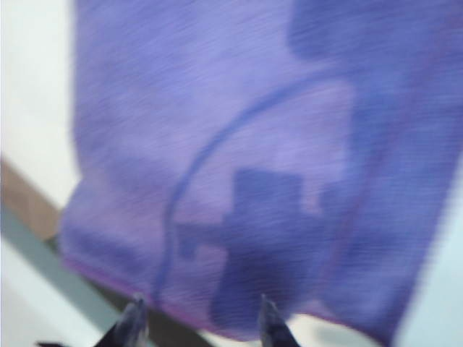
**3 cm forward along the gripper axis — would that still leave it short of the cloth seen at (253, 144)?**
Yes.

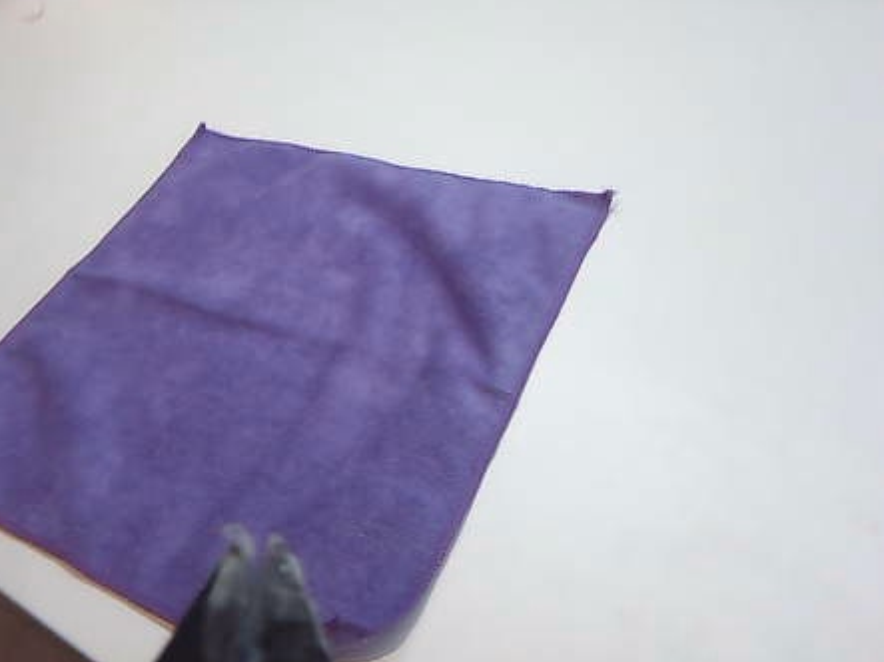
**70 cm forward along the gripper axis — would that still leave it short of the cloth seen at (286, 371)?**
No.

